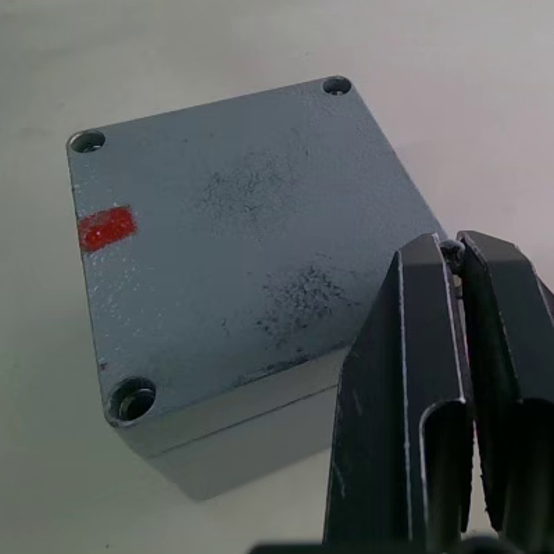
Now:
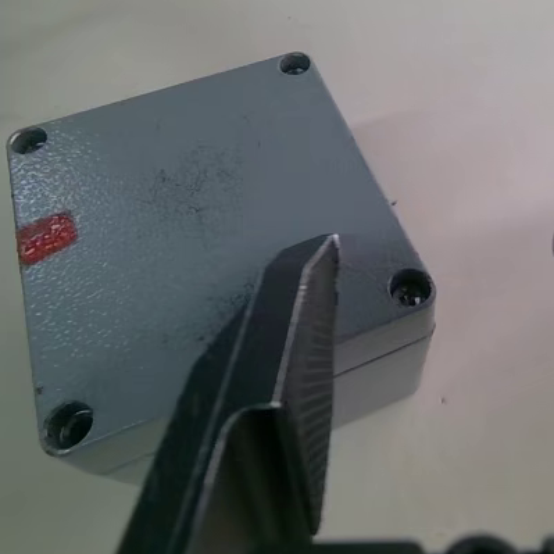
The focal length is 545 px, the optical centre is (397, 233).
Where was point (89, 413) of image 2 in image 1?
[148, 391]
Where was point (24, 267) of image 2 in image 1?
[85, 254]
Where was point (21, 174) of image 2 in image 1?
[81, 171]
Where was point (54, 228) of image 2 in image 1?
[114, 219]
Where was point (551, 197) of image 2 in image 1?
out of view
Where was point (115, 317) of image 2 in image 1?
[175, 301]
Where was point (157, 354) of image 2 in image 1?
[216, 336]
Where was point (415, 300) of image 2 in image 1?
moved
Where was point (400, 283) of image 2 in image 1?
moved
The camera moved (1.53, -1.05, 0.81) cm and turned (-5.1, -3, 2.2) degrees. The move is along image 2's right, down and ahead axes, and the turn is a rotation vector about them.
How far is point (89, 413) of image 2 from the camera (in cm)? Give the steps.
In image 1: (148, 391)
Lens distortion: small
Without the rotation = (148, 391) rotated by (5.1, 3, -2.2) degrees = (192, 345)
Shift in x = 192 − 89 = 103 px
Pixels from centre = 192 − 397 = -205 px
Depth = (focal length × move right − pixels from centre × move ahead) ÷ shift = (545 × 1.53 − (-205) × 0.81) ÷ 103 = (833.85 − (-166.05)) ÷ 103 = 999.9 ÷ 103 = 9.7 cm
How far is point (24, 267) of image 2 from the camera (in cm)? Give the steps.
In image 1: (85, 254)
Lens distortion: too large to triangulate
Depth by eye ≈ 10.5 cm
